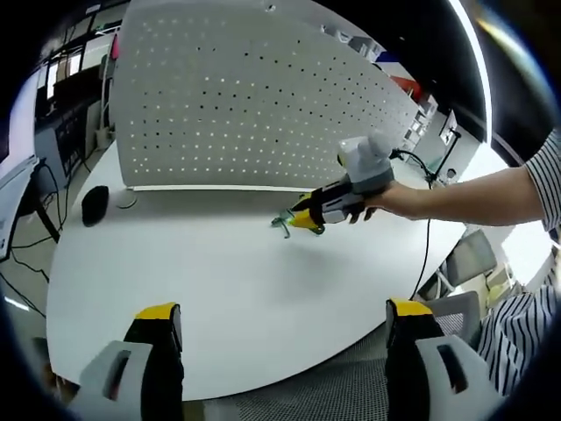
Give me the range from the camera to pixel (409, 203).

8.7 in.

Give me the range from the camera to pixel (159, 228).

10.7 in.

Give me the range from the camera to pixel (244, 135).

12.6 in.

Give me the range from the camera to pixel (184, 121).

10.1 in.

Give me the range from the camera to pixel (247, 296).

9.8 in.

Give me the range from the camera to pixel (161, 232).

10.6 in.

